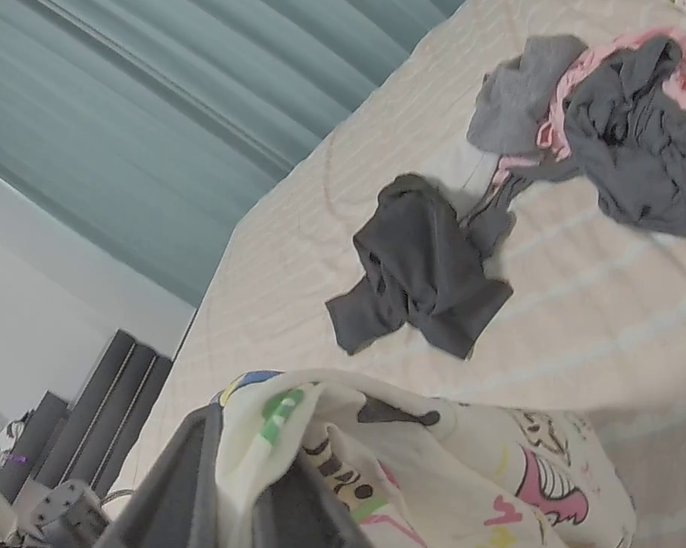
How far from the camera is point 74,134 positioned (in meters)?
1.79

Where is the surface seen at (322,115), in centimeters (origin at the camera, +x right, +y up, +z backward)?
(-6.8, 68.8, -163.7)

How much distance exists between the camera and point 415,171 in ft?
2.53

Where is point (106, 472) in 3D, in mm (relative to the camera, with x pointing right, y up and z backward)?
(-1384, -1328, -2059)

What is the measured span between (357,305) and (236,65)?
52.29 inches

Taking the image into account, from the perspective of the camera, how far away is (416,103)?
0.93 m

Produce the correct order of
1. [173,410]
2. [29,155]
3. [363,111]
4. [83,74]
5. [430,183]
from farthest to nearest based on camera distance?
[29,155], [83,74], [363,111], [173,410], [430,183]

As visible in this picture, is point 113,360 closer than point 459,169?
No

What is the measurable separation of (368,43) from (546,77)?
116.8 cm

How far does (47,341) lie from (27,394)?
42.2cm

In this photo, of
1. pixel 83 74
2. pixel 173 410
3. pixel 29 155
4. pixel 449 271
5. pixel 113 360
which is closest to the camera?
pixel 449 271

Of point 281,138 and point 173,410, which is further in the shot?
point 281,138

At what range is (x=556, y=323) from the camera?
39.9cm

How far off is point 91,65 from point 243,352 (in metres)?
1.62

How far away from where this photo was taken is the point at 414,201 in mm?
532

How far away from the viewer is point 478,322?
0.47 m

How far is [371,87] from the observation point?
151.9 centimetres

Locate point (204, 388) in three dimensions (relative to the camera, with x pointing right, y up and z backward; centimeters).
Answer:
(-36.2, -32.3, -101.5)

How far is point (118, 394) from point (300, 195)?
204.7 centimetres

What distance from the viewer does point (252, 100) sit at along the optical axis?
1598 mm

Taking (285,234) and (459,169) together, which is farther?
(285,234)

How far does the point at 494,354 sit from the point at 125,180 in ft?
7.34

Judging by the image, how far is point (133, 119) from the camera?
1692 millimetres
